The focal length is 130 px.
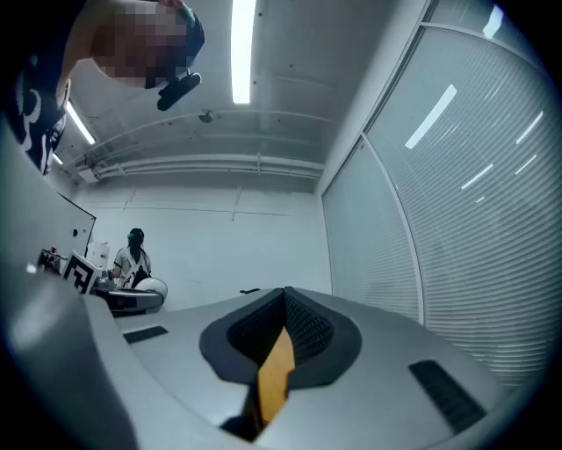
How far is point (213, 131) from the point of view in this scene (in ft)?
7.295

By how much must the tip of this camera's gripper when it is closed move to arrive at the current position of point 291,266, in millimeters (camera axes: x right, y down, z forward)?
(111, 554, 1711)

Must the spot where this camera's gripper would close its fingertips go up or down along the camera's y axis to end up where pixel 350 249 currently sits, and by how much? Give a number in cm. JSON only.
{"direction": "down", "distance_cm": 20.5}

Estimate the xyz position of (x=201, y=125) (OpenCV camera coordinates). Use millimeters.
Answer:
(-1657, -1965, 2030)

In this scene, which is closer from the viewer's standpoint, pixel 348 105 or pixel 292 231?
pixel 348 105

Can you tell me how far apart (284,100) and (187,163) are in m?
1.902

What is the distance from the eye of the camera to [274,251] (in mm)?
1883

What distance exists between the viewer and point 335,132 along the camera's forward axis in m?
1.607

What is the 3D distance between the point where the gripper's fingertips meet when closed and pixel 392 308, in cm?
106.1

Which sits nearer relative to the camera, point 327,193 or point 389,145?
point 389,145

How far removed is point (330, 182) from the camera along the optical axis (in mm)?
1736

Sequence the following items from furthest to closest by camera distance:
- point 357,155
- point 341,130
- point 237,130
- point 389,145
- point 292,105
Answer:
point 237,130 > point 292,105 > point 341,130 > point 357,155 > point 389,145

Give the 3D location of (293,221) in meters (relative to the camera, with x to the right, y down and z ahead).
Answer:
(0.147, -0.029, 2.128)

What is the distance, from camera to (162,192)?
2.007 m

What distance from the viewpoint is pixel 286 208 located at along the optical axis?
2.222 metres

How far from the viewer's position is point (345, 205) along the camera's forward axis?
1.396m

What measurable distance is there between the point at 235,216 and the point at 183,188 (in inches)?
49.19

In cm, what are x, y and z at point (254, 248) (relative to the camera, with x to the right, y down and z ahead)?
(-43.8, 35.4, 186.7)

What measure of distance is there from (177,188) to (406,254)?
326.3 centimetres

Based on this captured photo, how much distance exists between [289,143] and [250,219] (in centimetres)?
156.3

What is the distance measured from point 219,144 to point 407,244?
306.7 centimetres

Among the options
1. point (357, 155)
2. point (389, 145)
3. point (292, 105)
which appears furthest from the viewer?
point (292, 105)

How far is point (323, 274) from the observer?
1.745m

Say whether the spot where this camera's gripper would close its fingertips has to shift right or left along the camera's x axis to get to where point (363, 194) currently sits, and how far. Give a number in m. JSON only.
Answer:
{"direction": "right", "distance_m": 0.734}

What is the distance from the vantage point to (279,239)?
197.1 centimetres

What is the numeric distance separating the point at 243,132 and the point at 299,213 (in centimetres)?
196.7

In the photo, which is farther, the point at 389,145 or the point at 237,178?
the point at 237,178
